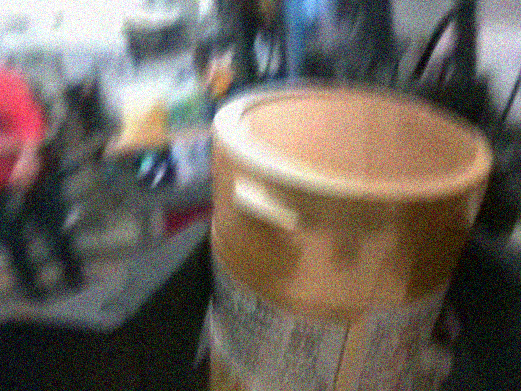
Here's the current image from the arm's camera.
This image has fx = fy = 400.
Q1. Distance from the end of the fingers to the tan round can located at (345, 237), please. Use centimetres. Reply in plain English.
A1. Measured at the fingertips, my distance to the tan round can located at (345, 237) is 4.5 cm.

